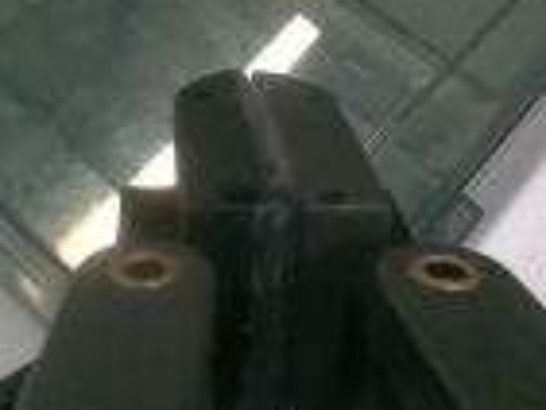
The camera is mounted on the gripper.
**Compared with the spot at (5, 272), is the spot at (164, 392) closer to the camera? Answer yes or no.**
Yes

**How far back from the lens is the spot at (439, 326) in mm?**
74

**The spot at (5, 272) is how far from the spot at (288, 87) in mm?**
60

